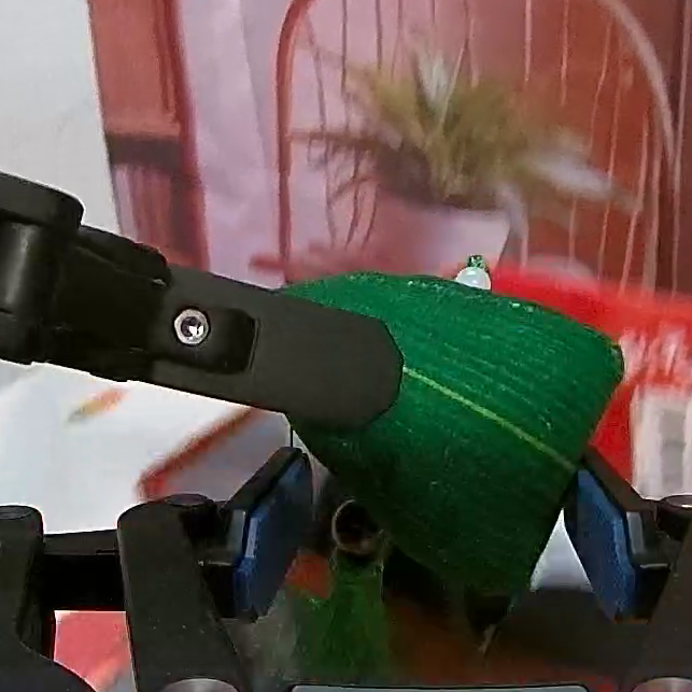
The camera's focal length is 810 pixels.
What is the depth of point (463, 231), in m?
0.726
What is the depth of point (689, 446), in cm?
38.6
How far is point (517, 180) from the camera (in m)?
0.676
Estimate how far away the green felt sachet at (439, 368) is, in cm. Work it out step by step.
Real size ≈ 4.3 cm
Endpoints: (373, 515), (476, 289)
Size in pixels = √((476 - 373)² + (515 - 289)²) = 248 px
Distance from the camera = focal length · real size / size in pixels = 810 · 4.3 / 248 = 14.0 cm
